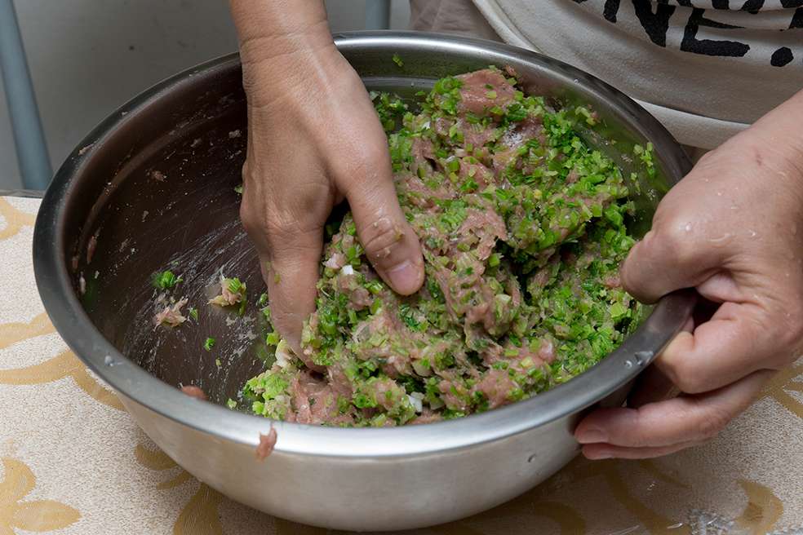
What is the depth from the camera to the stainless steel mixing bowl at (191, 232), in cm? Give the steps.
Edge pixels: (41, 294), (692, 294)
True size across the view ~ 31.7 cm
Apparent size = 692 - 41 = 651 px
Focal length ~ 1340 px
Depth = focal length * true size / apparent size = 1340 * 31.7 / 651 = 65.3 cm
